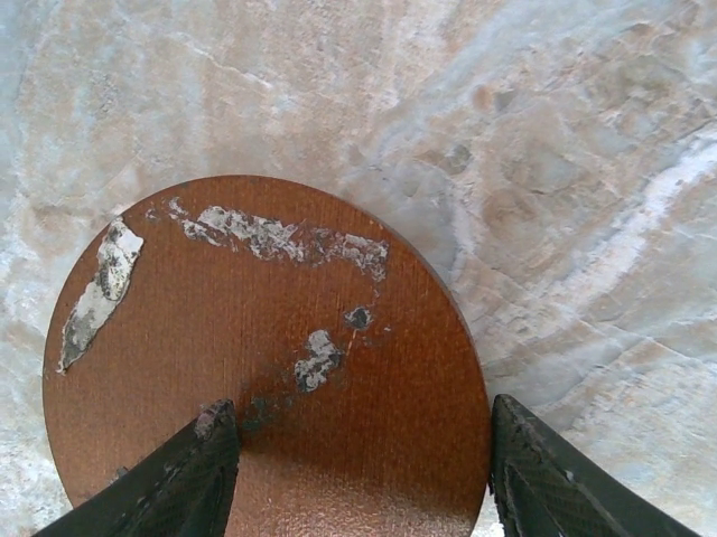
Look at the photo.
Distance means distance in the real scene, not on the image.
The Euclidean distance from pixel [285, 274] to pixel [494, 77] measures 6 centimeters.
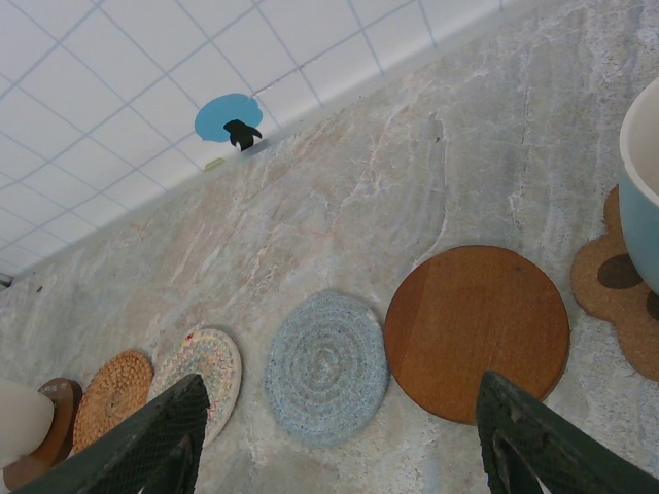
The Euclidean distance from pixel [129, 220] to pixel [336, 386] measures 46 centimeters.
